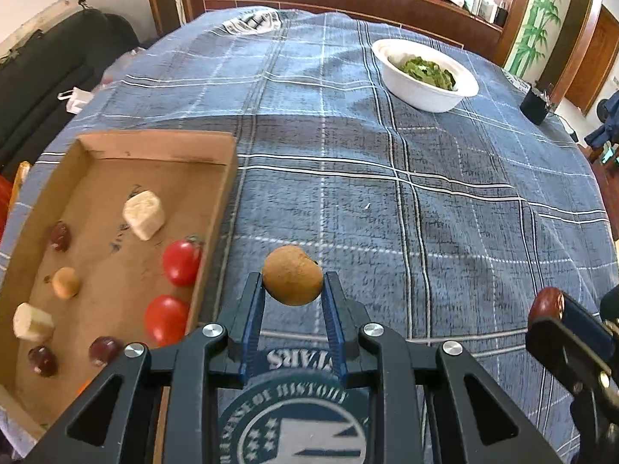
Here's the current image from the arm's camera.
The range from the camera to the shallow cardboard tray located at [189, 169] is 0.235 m.
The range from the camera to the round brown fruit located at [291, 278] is 0.109 m.
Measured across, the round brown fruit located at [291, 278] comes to 0.028 m.
